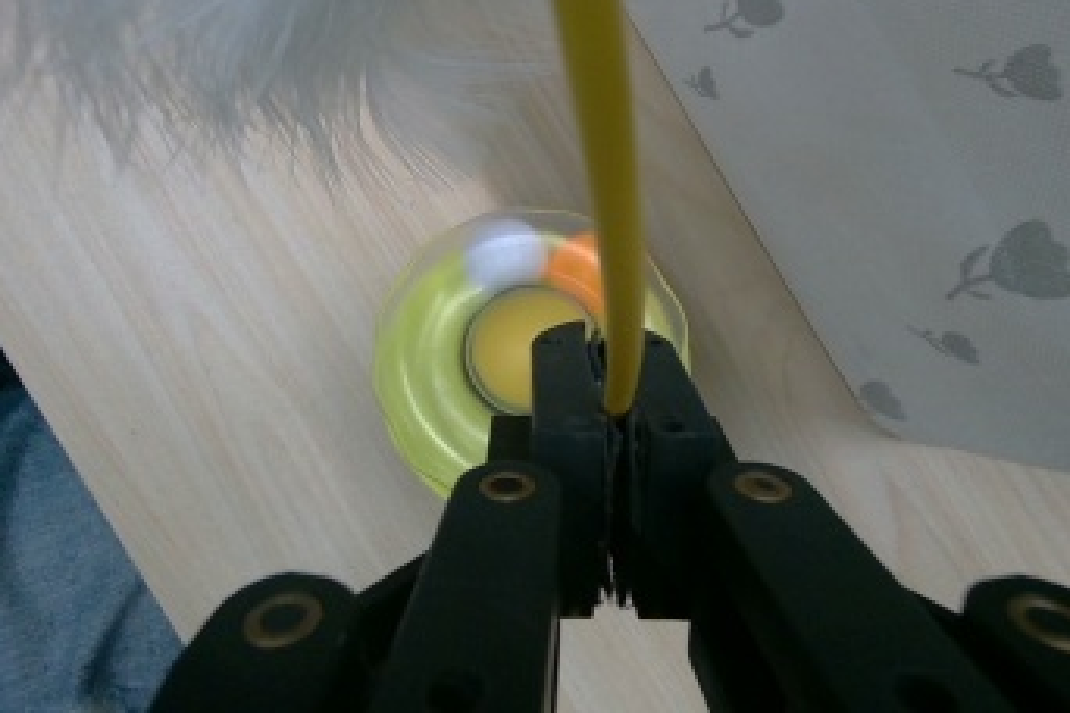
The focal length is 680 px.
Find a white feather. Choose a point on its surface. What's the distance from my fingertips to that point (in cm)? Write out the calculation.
Where the fingertips would meet: pixel (590, 377), depth ≈ 11.2 cm
White feather: pixel (233, 51), depth ≈ 25.6 cm
Ahead = object depth - fingertip depth = 25.6 - 11.2 = 14.4 cm
Right of the fingertips ≈ -12.4 cm
Down from the fingertips ≈ -11.5 cm
Distance = √(ahead² + right² + down²) = √(14.4² + (-12.4)² + (-11.5)²) = 22.2 cm
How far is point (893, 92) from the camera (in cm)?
16.0
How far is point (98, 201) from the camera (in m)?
0.25
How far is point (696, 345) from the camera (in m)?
0.26
